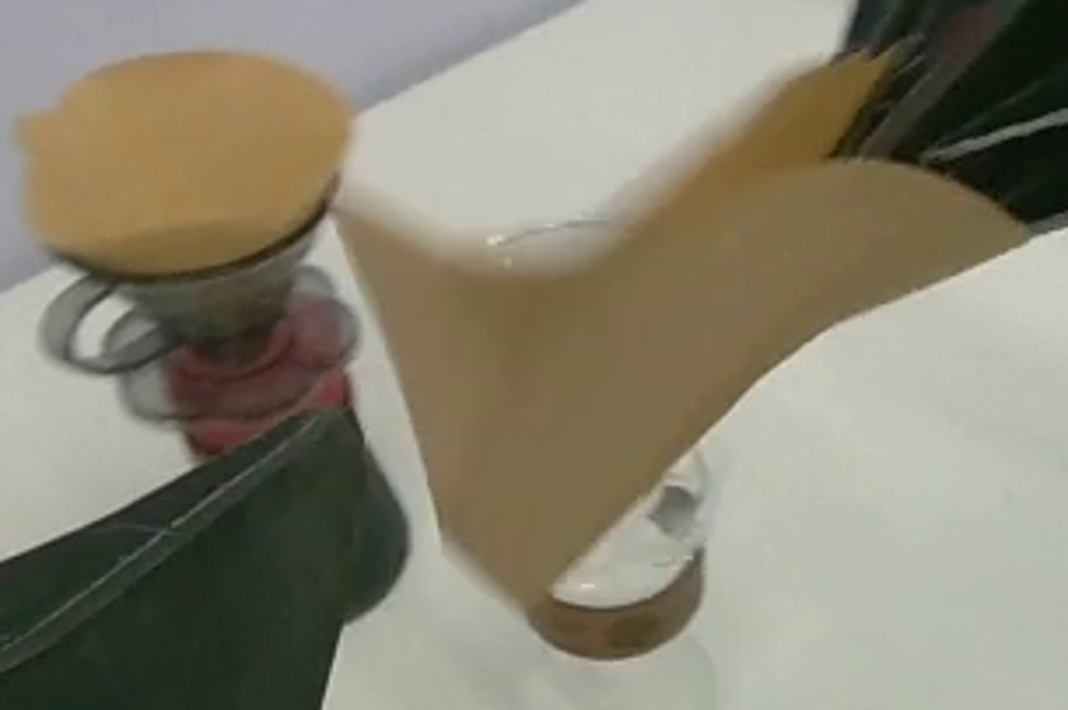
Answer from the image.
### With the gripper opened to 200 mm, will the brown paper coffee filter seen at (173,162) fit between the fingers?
Yes.

